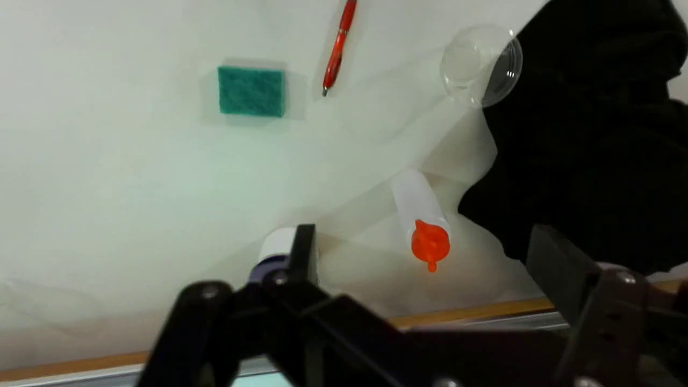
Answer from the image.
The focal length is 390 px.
The range from the camera to the lid at (431, 245) is forty-one centimetres.
Side to side, the width of the lid at (431, 245) is about four centimetres.
